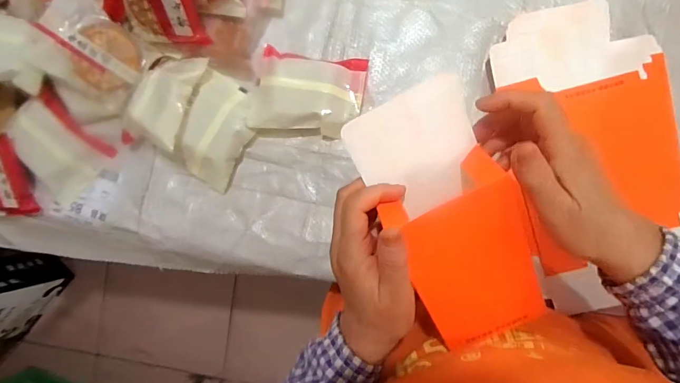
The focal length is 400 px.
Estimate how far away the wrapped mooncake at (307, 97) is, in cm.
45.3
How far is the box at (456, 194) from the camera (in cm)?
31.5
